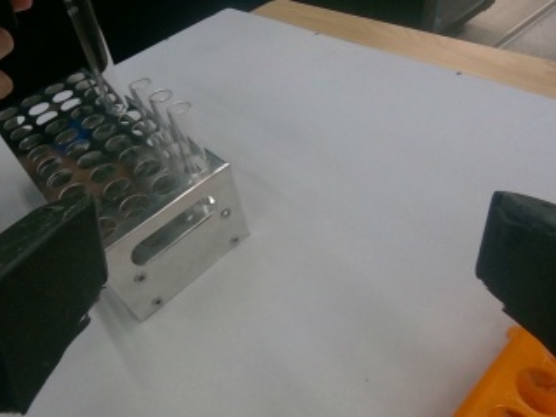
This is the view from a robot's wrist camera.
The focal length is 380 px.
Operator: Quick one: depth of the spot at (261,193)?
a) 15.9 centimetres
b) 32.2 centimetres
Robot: b
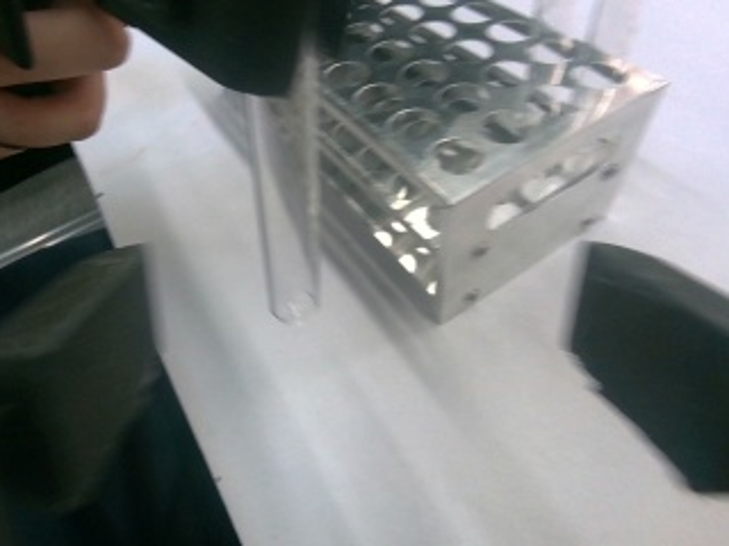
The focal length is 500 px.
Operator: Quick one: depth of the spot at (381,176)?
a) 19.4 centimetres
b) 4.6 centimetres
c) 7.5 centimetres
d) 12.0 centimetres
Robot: a
